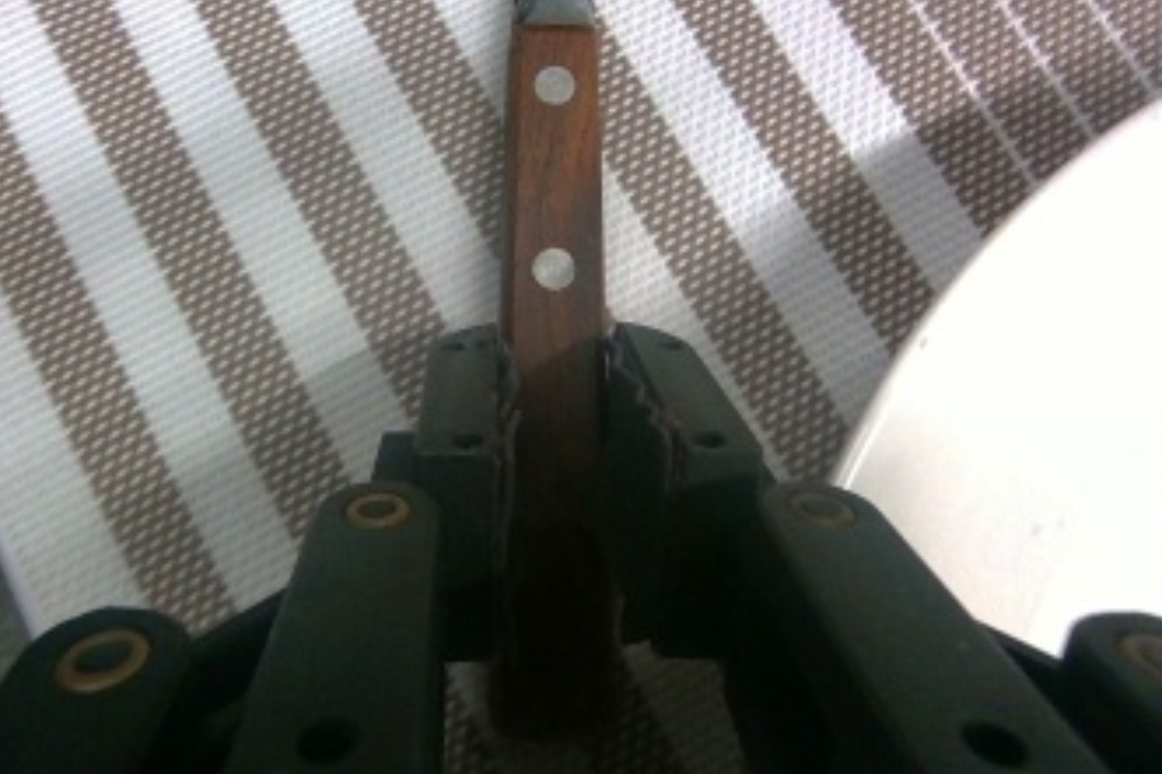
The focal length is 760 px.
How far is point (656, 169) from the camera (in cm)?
11.8
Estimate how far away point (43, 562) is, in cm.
10.9
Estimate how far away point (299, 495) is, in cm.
11.1
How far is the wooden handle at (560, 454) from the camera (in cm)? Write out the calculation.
Real size ≈ 8.9 cm
Opposite edges: (555, 737), (568, 30)
Apparent size = sqrt((568 - 555)^2 + (737 - 30)^2) = 707 px
Depth = focal length * real size / apparent size = 760 * 8.9 / 707 = 9.6 cm
